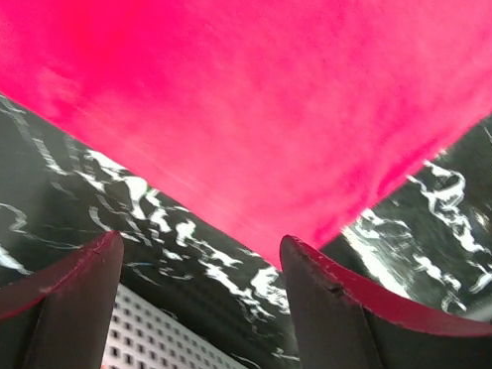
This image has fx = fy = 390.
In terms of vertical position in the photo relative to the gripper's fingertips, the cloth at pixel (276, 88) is further up.
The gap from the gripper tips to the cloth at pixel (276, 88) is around 11.2 cm.
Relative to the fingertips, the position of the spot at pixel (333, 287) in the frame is lower.
